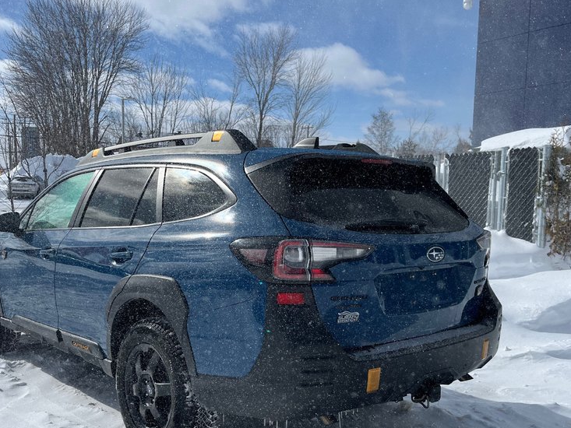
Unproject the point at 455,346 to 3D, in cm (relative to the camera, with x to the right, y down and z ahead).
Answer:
(87, 69, 285)

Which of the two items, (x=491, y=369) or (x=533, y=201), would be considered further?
(x=533, y=201)

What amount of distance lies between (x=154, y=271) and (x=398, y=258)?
1247mm

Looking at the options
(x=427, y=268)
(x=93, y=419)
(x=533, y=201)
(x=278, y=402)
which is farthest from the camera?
(x=533, y=201)

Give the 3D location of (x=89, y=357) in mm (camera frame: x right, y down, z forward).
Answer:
(-1263, 927, 3409)

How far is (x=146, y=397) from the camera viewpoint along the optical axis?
2.97m

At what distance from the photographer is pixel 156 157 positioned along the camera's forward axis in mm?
3401

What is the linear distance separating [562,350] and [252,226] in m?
3.81

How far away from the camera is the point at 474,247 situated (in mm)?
3134

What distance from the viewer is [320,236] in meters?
2.43

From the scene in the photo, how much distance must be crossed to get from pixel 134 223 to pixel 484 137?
2031cm

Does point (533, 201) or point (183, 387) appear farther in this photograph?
point (533, 201)

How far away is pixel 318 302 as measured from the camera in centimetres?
236

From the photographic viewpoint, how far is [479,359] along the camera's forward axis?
3.04 metres

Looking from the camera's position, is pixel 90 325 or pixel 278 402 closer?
pixel 278 402

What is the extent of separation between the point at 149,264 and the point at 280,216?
2.80 ft

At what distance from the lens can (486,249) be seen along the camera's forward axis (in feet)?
10.8

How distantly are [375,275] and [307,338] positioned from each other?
1.48 ft

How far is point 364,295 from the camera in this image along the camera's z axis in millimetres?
2490

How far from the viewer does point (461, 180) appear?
11.6 meters

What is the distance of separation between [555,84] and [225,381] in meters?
19.0

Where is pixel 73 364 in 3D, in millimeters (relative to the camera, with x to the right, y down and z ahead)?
(-1825, 1296, 4534)

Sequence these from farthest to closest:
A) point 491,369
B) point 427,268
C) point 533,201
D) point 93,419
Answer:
point 533,201 → point 491,369 → point 93,419 → point 427,268
